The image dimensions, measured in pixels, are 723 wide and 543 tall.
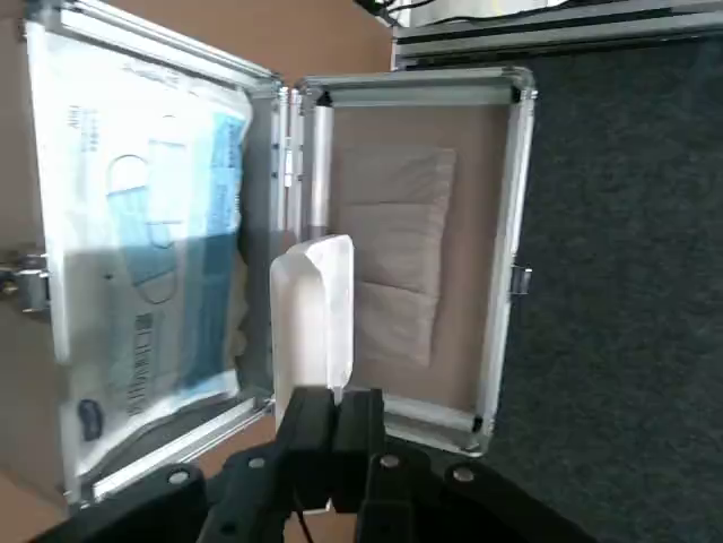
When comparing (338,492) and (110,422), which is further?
(110,422)

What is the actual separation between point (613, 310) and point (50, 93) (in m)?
0.73

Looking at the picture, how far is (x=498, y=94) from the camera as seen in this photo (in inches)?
10.70

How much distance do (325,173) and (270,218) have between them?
0.06 meters

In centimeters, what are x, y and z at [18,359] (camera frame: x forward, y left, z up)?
(21.5, 17.2, -4.1)

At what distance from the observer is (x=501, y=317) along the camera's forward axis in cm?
28.2

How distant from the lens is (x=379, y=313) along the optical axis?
0.34m

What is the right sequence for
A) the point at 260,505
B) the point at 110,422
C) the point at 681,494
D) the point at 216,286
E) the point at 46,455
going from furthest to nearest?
the point at 681,494 > the point at 216,286 > the point at 110,422 > the point at 46,455 > the point at 260,505

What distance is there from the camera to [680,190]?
2.020ft

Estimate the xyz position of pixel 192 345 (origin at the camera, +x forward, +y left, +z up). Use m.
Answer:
(0.304, 0.120, -0.048)

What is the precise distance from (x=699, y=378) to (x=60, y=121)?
79.9 cm

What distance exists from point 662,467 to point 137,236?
79.8 centimetres

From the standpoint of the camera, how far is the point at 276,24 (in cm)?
45.6

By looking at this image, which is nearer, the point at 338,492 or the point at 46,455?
the point at 338,492

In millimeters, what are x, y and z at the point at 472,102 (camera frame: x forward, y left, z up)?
(289, -72, 115)

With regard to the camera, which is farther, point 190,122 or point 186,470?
point 190,122

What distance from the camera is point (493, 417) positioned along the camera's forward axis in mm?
300

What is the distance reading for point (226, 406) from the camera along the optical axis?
0.32 metres

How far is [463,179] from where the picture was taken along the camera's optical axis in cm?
29.7

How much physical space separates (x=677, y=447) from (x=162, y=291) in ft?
2.50

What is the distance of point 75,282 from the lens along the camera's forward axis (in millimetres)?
221

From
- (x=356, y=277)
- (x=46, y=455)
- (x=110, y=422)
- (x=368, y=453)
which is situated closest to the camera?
(x=368, y=453)

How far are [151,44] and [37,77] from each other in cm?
6.7
